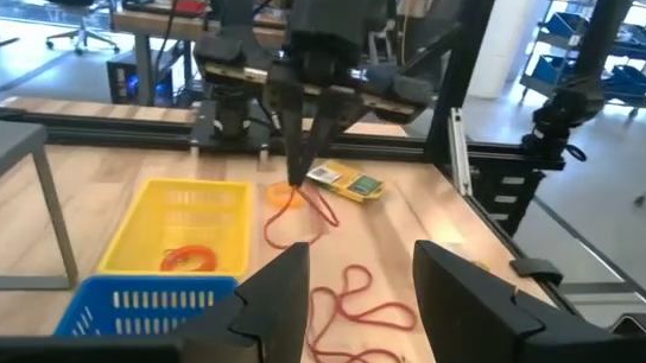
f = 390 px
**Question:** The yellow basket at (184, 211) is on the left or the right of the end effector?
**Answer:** left

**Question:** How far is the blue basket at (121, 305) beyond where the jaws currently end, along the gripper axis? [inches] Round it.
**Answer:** 6

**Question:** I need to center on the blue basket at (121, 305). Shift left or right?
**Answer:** left

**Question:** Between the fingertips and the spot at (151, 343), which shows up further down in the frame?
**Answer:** the spot at (151, 343)

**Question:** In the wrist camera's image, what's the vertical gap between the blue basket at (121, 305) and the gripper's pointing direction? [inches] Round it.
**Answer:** down: 5

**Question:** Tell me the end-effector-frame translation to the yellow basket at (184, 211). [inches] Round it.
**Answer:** left: 7, down: 5, forward: 12

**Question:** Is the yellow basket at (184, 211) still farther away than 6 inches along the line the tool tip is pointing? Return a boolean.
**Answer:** true

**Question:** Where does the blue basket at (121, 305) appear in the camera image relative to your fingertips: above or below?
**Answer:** below

